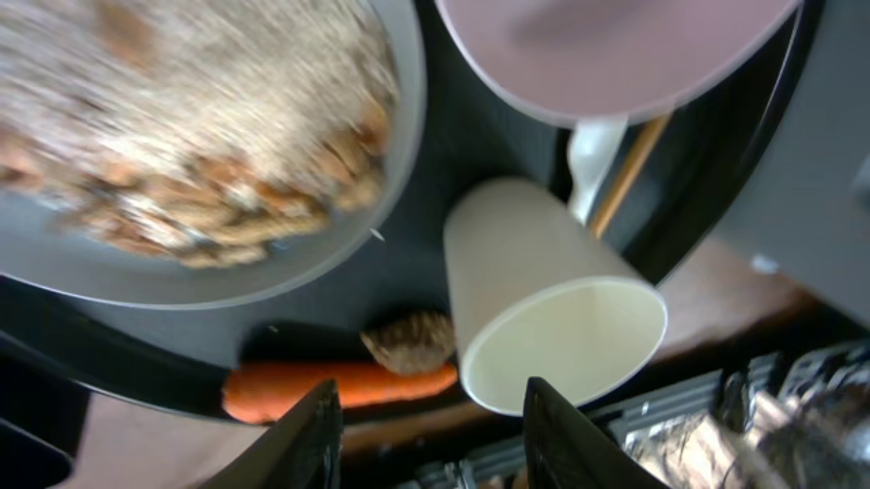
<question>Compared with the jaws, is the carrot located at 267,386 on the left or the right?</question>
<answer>left</answer>
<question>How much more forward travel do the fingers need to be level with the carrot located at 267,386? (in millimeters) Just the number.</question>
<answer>108</answer>
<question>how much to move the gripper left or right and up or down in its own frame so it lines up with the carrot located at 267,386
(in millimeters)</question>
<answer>90 to the left, 100 down</answer>
